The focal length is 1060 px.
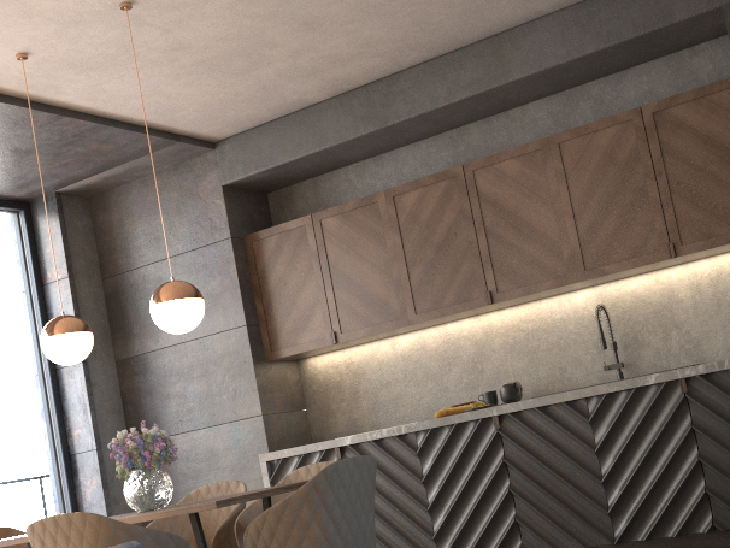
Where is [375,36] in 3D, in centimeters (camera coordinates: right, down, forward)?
(6, -130, 592)

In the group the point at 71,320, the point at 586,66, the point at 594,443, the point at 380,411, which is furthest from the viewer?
the point at 380,411

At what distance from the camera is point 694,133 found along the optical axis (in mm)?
5675

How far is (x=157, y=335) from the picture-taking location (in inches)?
294

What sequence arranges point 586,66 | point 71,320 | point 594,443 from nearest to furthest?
point 71,320, point 594,443, point 586,66

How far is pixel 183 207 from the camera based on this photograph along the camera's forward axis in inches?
291

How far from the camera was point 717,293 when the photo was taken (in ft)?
19.4

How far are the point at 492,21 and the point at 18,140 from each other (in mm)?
2835

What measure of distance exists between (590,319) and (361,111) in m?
1.90

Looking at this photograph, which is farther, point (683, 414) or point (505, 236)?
point (505, 236)

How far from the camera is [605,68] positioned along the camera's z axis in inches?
243

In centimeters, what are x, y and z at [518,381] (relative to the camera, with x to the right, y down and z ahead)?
(95, 67, 653)

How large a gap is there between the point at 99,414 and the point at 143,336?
613mm

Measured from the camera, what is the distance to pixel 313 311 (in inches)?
274

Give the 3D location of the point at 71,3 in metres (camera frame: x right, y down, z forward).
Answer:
(-1.30, -1.21, 4.94)

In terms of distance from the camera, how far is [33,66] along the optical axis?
556 centimetres

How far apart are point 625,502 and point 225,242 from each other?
3.17 metres

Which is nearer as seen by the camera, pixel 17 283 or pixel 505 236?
pixel 505 236

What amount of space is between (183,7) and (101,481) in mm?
3487

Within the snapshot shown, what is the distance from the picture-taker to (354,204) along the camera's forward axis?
6.81 meters

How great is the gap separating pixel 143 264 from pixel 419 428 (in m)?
2.49

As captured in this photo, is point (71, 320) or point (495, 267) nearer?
point (71, 320)

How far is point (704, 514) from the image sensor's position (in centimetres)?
534
